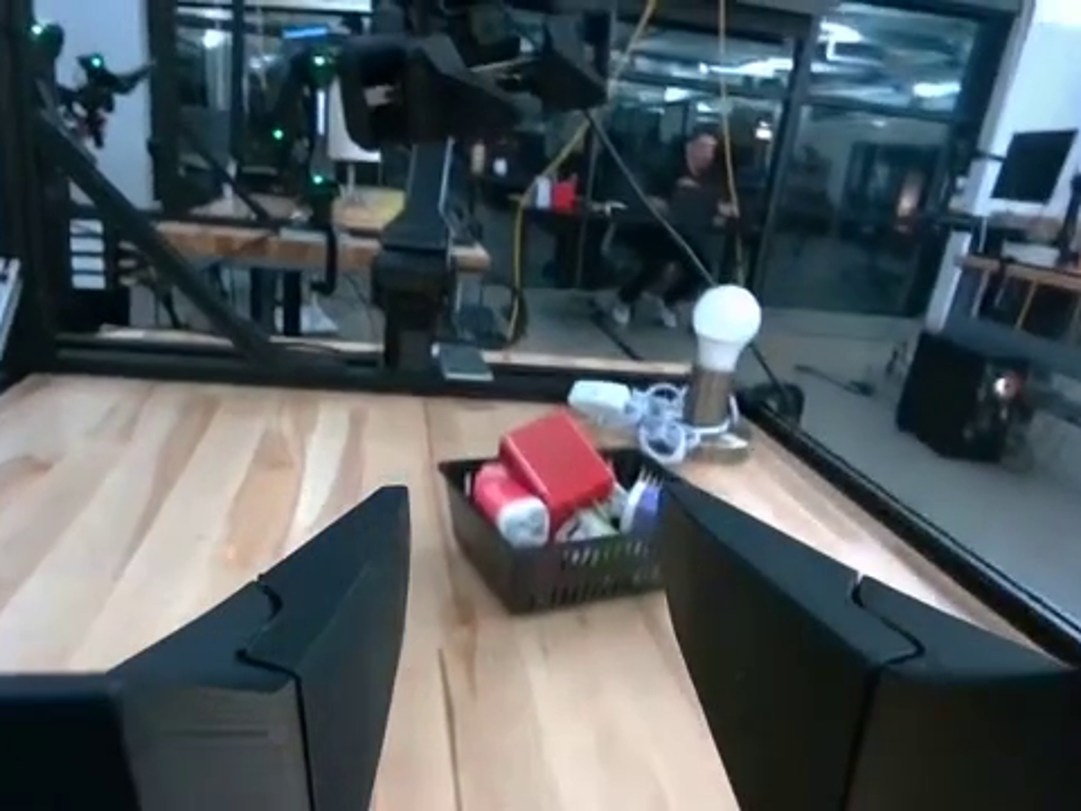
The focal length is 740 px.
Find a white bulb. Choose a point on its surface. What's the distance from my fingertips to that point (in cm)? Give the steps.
Where the fingertips would meet: at (552, 530), depth ≈ 10.9 cm
White bulb: at (726, 312), depth ≈ 65.1 cm
Ahead = object depth - fingertip depth = 65.1 - 10.9 = 54.2 cm
Right of the fingertips ≈ 20.7 cm
Down from the fingertips ≈ -10.1 cm
Distance = √(ahead² + right² + down²) = √(54.2² + 20.7² + (-10.1)²) = 58.9 cm
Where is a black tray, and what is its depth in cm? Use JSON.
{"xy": [566, 573], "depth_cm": 40.4}
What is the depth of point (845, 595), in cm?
7.1
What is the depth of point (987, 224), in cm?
359.7
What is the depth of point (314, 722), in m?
0.064
